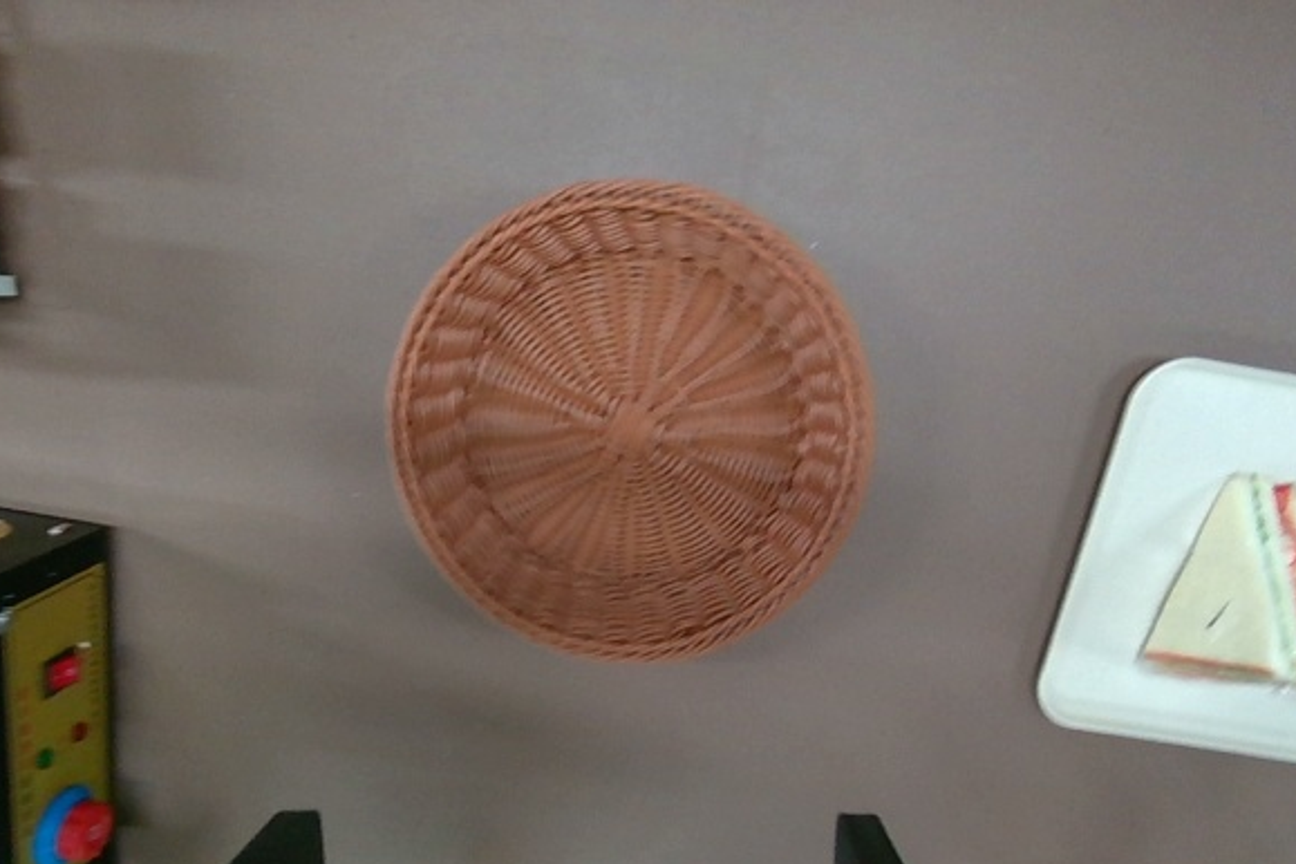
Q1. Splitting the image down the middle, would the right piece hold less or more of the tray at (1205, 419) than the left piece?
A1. more

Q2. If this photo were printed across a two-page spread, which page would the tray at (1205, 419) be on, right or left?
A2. right

